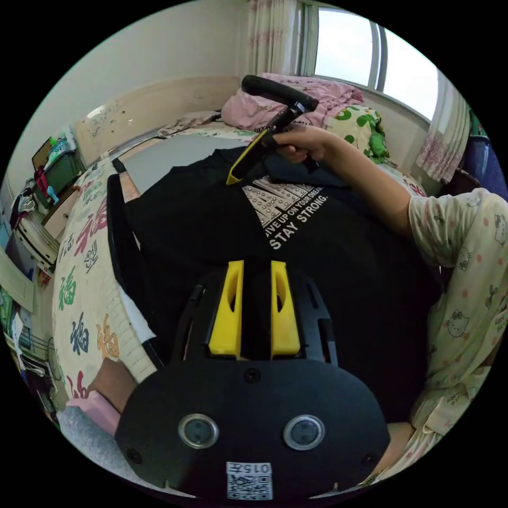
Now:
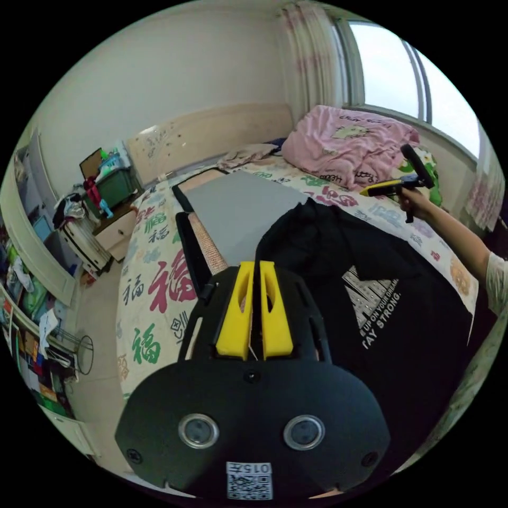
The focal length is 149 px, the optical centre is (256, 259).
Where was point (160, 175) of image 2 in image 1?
[103, 153]
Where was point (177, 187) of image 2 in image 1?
[117, 158]
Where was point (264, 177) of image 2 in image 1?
[199, 135]
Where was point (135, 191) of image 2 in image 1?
[79, 173]
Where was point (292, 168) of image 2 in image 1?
[230, 127]
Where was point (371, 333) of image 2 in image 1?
[287, 225]
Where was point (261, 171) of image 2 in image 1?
[198, 132]
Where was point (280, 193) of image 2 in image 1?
[208, 142]
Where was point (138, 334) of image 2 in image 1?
[63, 282]
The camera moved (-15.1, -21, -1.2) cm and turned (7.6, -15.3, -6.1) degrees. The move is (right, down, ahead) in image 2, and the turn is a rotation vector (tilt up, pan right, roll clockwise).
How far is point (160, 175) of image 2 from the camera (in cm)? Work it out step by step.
Match in image 1: (103, 153)
Lens distortion: too large to triangulate
Depth by eye ≈ 150.0 cm
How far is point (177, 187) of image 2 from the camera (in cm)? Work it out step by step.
Match in image 1: (117, 158)
Lens distortion: too large to triangulate
Depth by eye ≈ 123.3 cm
